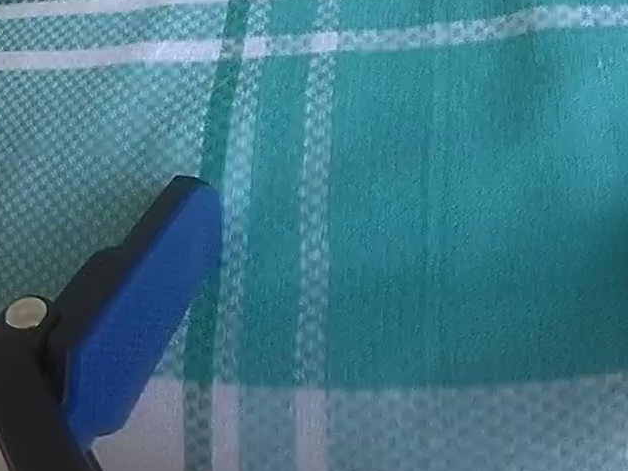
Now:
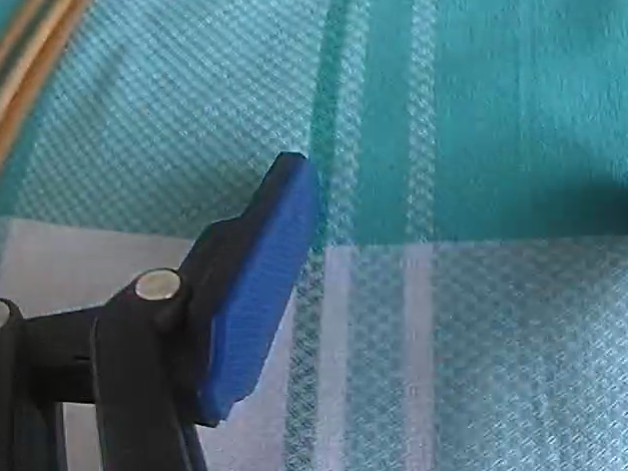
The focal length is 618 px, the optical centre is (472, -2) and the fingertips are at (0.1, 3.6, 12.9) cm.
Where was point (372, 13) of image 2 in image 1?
[260, 99]
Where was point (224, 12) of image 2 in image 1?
[104, 99]
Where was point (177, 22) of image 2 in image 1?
[58, 110]
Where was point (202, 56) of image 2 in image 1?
[81, 153]
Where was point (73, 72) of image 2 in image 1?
out of view
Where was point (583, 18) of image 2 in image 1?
[510, 102]
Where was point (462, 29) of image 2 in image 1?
[362, 119]
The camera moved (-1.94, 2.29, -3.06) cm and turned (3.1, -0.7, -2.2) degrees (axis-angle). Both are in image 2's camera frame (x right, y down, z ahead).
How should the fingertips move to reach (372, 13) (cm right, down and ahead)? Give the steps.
Match in image 1: (260, 99)
Lens distortion: small
With the camera's turn undone = (260, 99) rotated by (-3.1, 0.7, 2.2) degrees = (262, 125)
Disparity in y = 125 - 13 = 112 px
Pixels from centre = 125 - (-2) = 127 px
Depth = (focal length · move down - pixels from centre · move ahead) / disparity = (618 · 2.29 - 127 · (-3.06)) / 112 = (1415.22 - (-388.62)) / 112 = 1803.84 / 112 = 16.1 cm
Right of the camera = (x - centre x) · depth / focal length = (372 - 472) · 16.1 / 618 = -2.6 cm
Down from the camera = (y - centre y) · depth / focal length = (13 - (-2)) · 16.1 / 618 = 0.4 cm
From the fingertips = (right, down, depth) - fingertips = (-2.6, 0.4, 16.1) - (0.1, 3.6, 12.9) = (-2.7, -3.2, 3.2) cm
Would the fingertips close on that exact spot? no
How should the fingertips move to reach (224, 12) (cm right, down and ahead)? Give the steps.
Match in image 1: (104, 99)
Lens distortion: too large to triangulate
Depth ≈ 15.3 cm
Right of the camera ≈ -6.5 cm
Down from the camera ≈ 0.4 cm
From the fingertips = (right, down, depth) - fingertips = (-6.5, 0.4, 15.3) - (0.1, 3.6, 12.9) = (-6.6, -3.2, 2.4) cm
Would the fingertips close on that exact spot? no
